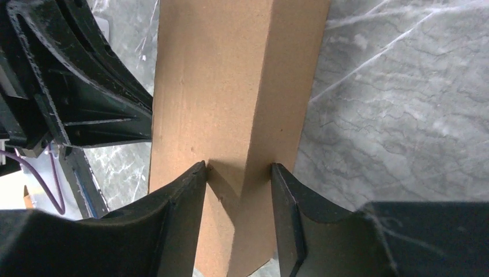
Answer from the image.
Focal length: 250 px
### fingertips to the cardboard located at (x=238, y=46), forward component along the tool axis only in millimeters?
30

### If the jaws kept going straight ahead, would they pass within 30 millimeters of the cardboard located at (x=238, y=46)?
No

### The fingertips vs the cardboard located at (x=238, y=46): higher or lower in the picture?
Lower

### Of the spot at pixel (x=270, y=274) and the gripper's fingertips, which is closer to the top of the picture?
The gripper's fingertips

